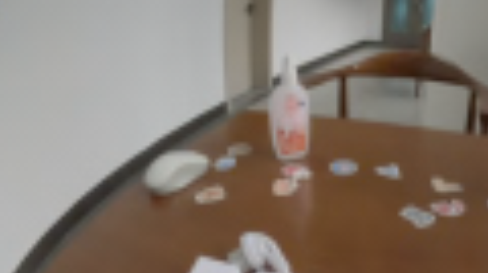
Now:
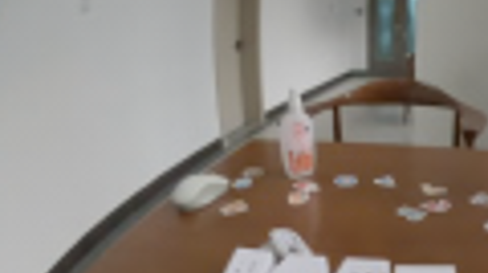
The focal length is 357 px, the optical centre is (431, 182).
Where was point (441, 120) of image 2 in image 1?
[455, 98]
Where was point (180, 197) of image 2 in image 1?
[152, 180]
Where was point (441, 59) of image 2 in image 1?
[460, 35]
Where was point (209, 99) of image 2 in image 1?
[216, 63]
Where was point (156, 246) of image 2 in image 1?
[121, 239]
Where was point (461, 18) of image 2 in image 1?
out of view
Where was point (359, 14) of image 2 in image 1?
out of view
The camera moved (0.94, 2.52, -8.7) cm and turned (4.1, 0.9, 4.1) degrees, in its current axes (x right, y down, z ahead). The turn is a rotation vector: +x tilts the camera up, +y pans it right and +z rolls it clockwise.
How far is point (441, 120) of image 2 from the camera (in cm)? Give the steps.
Same point in image 1: (455, 98)
Lens distortion: small
With the camera's turn undone = (455, 98) rotated by (-4.1, -0.9, -4.1) degrees = (444, 123)
Parallax in x = 444 − 441 = 3 px, too small to triangulate
Depth by eye ≈ 172.2 cm
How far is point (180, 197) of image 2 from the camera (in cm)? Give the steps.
Same point in image 1: (152, 180)
Lens distortion: too large to triangulate
Depth by eye ≈ 43.1 cm
